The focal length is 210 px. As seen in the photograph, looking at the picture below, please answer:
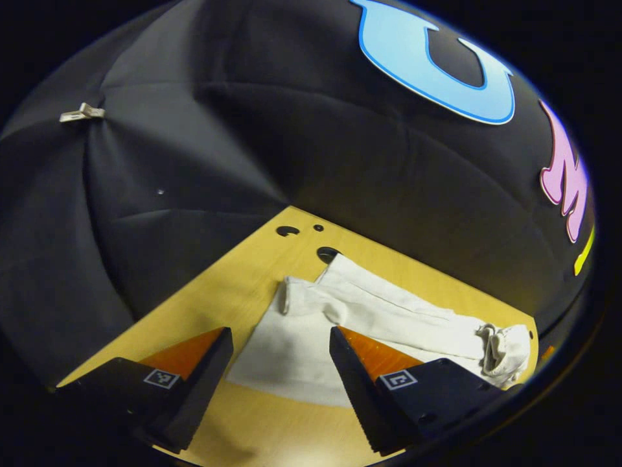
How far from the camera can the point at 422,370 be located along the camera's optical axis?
68 millimetres

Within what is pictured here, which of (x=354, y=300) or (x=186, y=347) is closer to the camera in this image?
(x=186, y=347)

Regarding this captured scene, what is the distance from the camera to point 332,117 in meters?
0.288

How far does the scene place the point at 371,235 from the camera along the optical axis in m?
0.448

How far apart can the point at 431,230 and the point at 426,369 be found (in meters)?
0.363

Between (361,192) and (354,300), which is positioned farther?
(361,192)

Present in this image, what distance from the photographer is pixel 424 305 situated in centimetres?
28.7

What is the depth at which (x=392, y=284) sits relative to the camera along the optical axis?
1.038 ft

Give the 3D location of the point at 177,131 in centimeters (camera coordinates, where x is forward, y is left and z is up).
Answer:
(30.2, 25.5, 23.6)

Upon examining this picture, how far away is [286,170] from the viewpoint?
0.405m

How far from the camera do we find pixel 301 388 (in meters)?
0.141

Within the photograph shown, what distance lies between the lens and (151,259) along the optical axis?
0.398m

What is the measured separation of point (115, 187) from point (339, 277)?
0.481 metres

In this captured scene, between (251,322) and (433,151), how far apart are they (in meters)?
0.373

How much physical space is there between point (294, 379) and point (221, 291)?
5.66 inches

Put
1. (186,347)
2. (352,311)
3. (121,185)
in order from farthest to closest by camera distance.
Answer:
(121,185) > (352,311) > (186,347)

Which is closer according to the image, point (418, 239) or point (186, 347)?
point (186, 347)

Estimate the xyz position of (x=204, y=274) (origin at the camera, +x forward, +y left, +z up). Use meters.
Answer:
(0.237, 0.136, -0.060)

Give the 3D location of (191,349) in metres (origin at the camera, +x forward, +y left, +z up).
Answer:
(0.091, 0.069, -0.080)

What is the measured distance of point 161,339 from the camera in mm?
137

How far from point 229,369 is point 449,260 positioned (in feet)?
1.546

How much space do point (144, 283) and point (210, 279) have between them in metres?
0.363

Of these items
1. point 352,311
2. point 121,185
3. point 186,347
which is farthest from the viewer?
point 121,185
